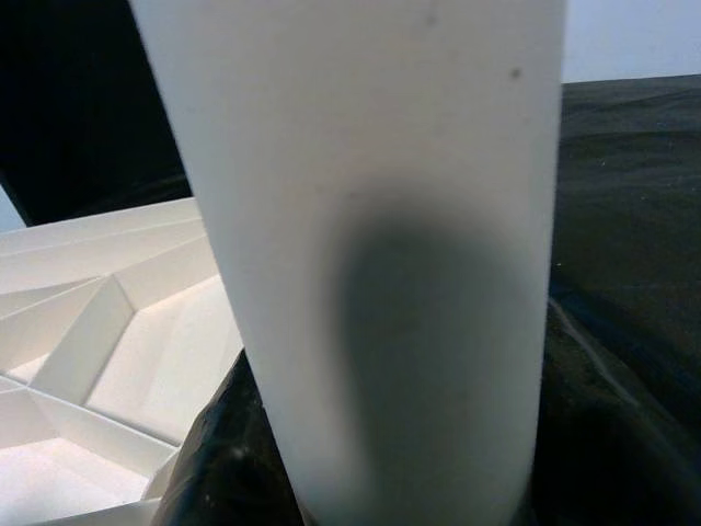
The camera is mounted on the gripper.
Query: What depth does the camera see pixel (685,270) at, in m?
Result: 0.278 metres
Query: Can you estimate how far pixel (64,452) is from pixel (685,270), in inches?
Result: 13.8 inches
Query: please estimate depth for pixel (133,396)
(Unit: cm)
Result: 20.1 centimetres
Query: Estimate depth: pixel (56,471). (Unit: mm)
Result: 172 millimetres
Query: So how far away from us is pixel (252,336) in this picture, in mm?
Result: 55 millimetres
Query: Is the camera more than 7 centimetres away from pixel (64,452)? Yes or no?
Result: Yes
